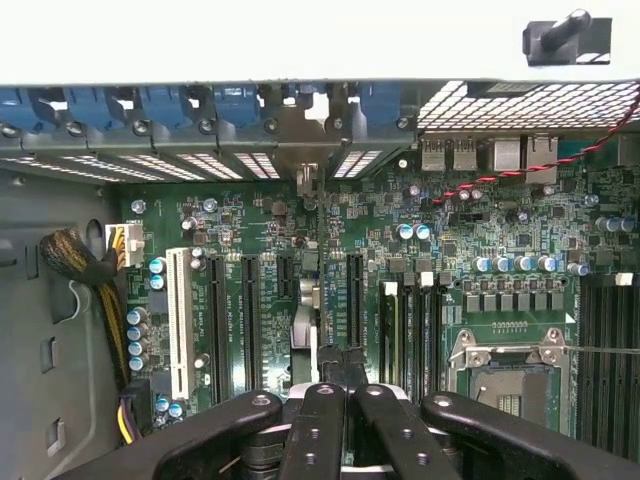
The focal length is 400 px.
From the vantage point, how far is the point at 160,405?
232mm

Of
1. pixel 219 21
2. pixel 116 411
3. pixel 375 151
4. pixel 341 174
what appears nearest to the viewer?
pixel 219 21

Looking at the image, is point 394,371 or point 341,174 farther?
point 394,371

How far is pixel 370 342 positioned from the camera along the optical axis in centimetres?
23.9

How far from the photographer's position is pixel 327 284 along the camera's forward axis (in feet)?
0.771

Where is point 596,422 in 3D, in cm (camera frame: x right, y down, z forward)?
(17.4, 11.2, 24.5)

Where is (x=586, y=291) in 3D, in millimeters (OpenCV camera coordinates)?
(163, 28, 237)

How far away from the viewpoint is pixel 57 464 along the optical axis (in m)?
0.180

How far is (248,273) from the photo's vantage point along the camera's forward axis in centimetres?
22.6

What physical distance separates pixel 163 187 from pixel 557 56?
20.5cm

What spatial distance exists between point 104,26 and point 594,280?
266 millimetres

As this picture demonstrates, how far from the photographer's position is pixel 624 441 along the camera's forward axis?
0.805 feet

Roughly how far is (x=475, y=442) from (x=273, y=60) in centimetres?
9.9

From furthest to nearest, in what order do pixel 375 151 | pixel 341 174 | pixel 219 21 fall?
pixel 341 174 → pixel 375 151 → pixel 219 21

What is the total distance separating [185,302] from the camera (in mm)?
224

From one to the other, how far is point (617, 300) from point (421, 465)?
23.1cm

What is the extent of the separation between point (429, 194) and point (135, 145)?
0.166 m

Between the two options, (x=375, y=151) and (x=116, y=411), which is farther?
(x=116, y=411)

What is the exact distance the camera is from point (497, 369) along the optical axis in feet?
0.787

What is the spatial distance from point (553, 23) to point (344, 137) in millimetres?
60

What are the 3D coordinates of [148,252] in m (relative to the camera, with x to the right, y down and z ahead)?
(-0.101, 0.005, 0.232)

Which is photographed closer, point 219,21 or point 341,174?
point 219,21

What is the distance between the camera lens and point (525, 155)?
20.7 centimetres
